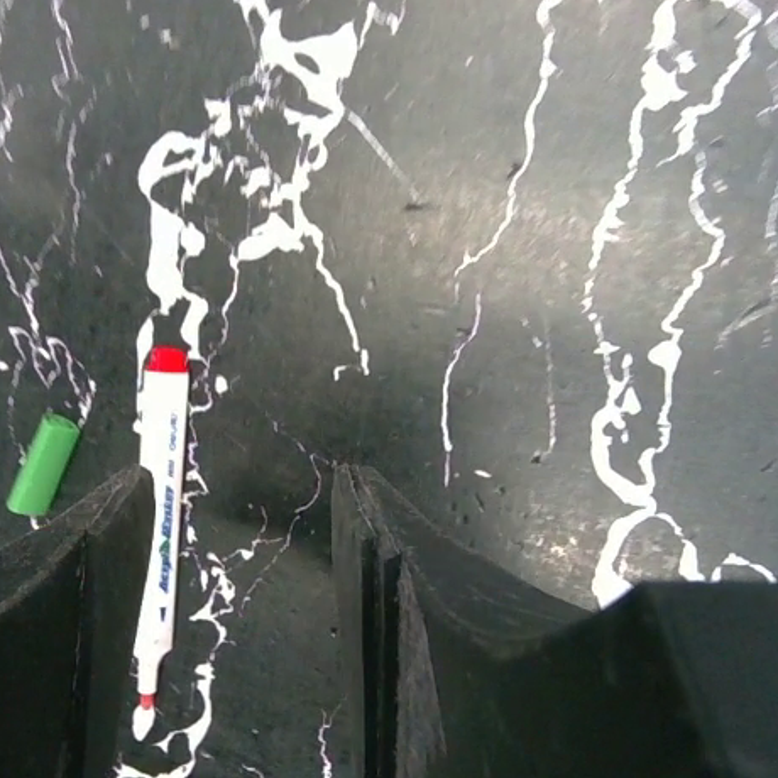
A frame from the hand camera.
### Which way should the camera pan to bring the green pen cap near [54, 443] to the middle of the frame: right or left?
left

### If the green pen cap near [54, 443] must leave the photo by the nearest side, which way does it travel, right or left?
left

